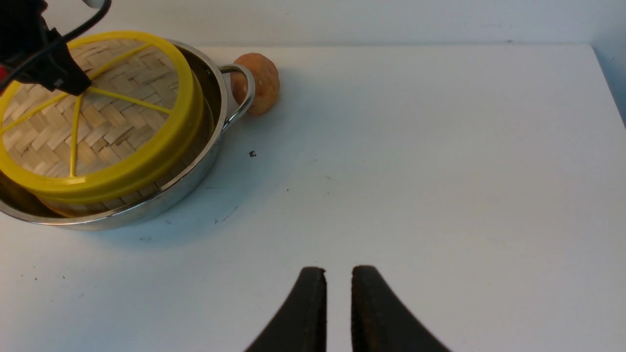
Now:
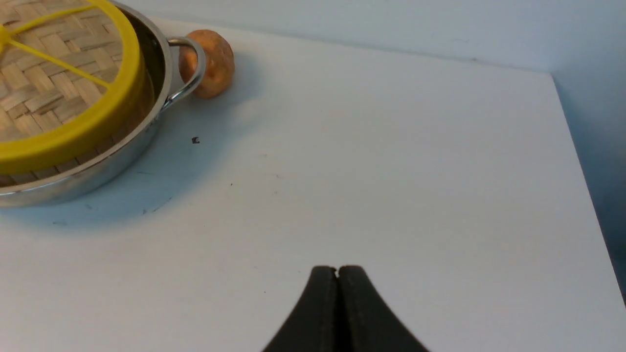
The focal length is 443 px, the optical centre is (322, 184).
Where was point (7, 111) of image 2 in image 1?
[91, 147]
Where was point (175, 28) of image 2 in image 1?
[224, 56]
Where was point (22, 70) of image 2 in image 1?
[99, 110]
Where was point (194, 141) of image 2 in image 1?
[251, 154]
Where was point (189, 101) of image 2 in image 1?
[243, 120]
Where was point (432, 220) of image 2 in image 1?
[480, 203]
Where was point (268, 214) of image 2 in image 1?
[324, 213]
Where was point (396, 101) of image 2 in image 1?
[434, 93]
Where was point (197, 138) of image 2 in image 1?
[253, 152]
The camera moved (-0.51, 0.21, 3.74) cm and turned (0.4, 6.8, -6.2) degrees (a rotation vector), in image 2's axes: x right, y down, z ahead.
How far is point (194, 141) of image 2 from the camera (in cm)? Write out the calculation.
In image 1: (251, 154)
Lens distortion: small
With the camera's turn undone = (251, 154) rotated by (-0.4, -6.8, 6.2) degrees = (200, 146)
Parallax in x = 200 − 194 = 6 px, too small to triangulate
Depth by eye ≈ 49.5 cm
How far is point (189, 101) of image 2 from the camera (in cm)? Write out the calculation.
In image 1: (243, 120)
Lens distortion: small
With the camera's turn undone = (243, 120) rotated by (-0.4, -6.8, 6.2) degrees = (195, 110)
Parallax in y = 110 − 101 = 9 px, too small to triangulate
Depth by eye ≈ 52.6 cm
